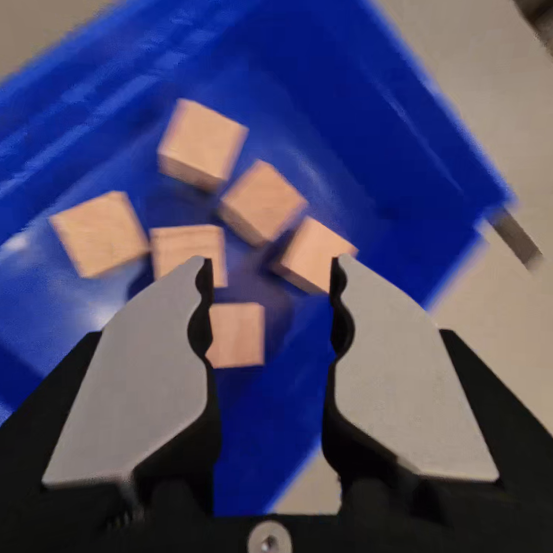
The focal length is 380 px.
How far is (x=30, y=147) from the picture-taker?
191 millimetres

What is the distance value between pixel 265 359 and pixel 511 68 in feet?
1.186

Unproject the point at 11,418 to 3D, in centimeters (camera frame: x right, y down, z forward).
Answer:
(-5.0, 2.7, 7.1)

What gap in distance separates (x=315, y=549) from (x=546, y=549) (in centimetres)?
3.3

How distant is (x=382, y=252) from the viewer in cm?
29.4

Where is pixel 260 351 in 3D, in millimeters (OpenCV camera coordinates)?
(-10, 49, 243)

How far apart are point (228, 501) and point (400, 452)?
0.548 ft

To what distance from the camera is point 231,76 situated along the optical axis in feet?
0.936

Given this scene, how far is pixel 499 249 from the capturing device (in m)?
0.358

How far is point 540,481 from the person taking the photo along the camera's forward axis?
61 millimetres

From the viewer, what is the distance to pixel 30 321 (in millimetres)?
241

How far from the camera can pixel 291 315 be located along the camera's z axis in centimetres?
29.3

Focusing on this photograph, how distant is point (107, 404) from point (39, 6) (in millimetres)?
295

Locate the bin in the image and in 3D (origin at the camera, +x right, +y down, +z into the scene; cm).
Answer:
[18,141], at (-12.2, -6.3, 18.1)

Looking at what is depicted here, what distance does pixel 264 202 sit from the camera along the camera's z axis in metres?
0.248
